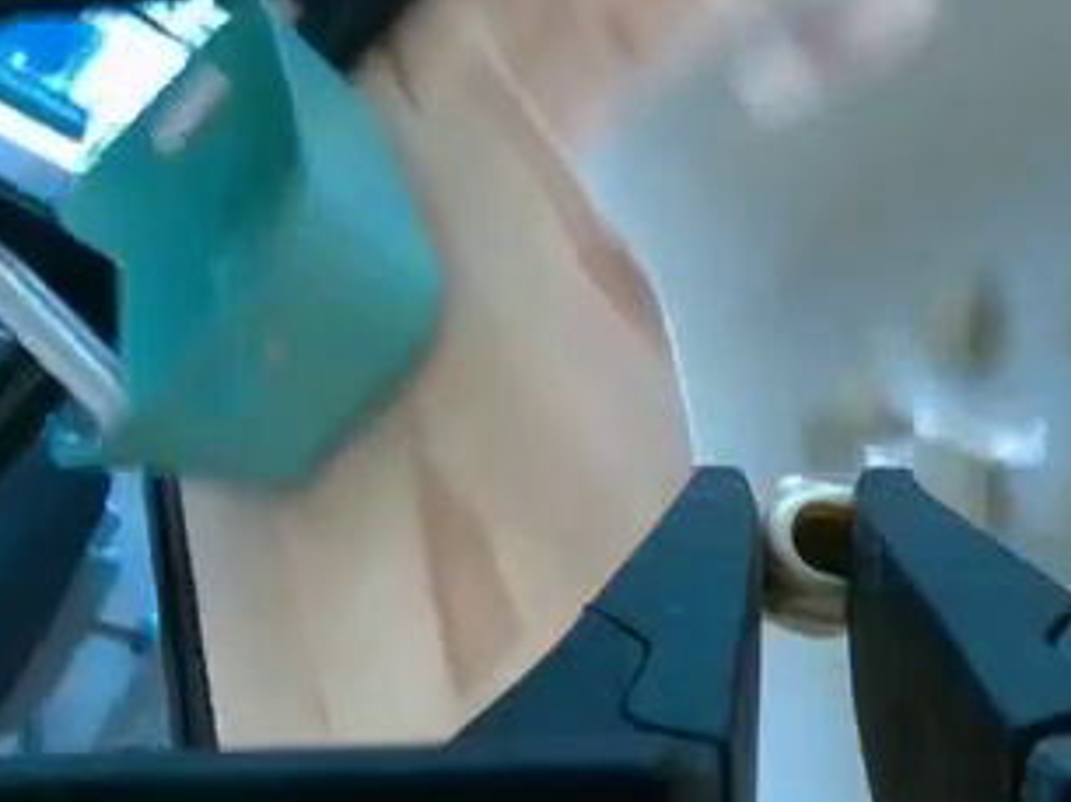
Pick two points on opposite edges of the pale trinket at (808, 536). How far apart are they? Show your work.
Actual size ≈ 1.3 cm
Edges: (802, 631), (812, 481)
Size in pixels = √((812 - 802)² + (631 - 481)²) = 150 px
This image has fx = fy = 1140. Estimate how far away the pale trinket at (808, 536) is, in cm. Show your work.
Distance from the camera = focal length · actual size / size in pixels = 1140 · 1.3 / 150 = 9.9 cm
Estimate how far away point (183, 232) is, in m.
0.542
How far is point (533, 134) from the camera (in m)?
0.459
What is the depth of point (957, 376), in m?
0.287
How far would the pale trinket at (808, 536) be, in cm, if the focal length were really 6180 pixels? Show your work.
Distance from the camera = focal length · actual size / size in pixels = 6180 · 1.3 / 150 = 53.6 cm
